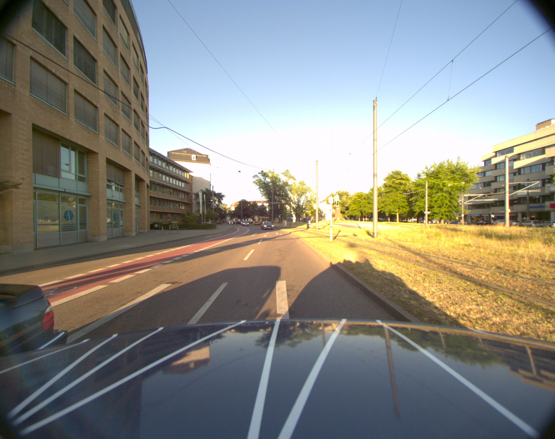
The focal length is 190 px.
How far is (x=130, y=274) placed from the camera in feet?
21.7

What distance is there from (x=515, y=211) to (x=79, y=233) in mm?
87985

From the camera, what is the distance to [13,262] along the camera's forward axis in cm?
840

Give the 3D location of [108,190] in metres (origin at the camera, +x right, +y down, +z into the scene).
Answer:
(-15.08, -2.71, 17.24)

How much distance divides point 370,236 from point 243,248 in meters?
12.4

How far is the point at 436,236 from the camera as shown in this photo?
50.2ft

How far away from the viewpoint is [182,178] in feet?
173

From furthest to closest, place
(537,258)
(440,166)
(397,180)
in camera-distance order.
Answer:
1. (397,180)
2. (440,166)
3. (537,258)

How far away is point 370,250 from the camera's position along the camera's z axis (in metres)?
10.7

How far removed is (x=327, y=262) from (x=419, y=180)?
54673 mm

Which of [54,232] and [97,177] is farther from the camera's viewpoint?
[97,177]

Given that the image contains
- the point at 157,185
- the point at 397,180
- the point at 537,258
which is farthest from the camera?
the point at 397,180

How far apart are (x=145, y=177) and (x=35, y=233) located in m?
16.6

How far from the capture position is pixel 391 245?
12.1m

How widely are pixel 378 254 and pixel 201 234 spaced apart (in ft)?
71.1

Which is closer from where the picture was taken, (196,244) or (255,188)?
(196,244)

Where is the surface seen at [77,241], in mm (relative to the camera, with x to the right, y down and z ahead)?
(-14245, 1377, 13818)

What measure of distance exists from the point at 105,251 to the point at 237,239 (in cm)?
961

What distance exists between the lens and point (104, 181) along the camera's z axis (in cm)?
1556

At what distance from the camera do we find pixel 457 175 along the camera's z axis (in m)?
45.0

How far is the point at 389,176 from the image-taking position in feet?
194

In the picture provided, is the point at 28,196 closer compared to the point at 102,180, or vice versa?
the point at 28,196

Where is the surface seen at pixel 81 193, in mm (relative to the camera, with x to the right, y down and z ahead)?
(-14269, -2025, 14080)
